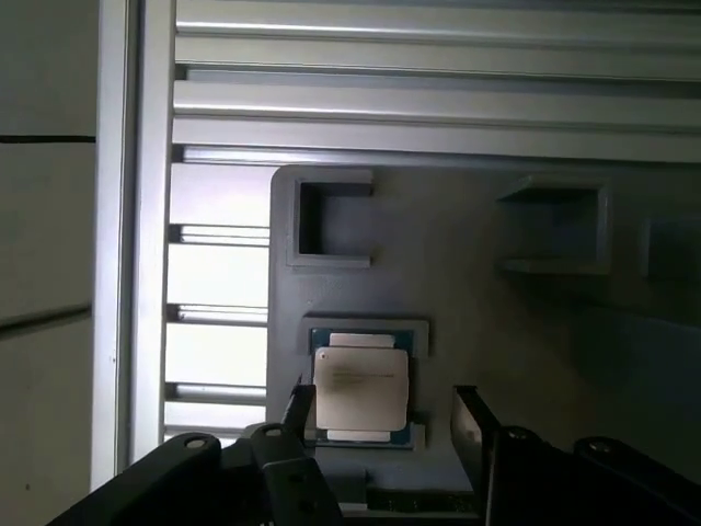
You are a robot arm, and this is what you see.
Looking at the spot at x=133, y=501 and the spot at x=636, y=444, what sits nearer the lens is the spot at x=133, y=501.
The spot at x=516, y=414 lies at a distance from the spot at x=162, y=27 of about 256 millimeters.
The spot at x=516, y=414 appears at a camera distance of 208 millimeters.
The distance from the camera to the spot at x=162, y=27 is 211 millimeters.
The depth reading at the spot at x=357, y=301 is 206 millimeters.
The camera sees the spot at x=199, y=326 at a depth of 215 millimeters.
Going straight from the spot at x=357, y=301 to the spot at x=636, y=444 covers 152 millimeters.
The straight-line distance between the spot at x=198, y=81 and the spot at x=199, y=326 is 121 millimeters.
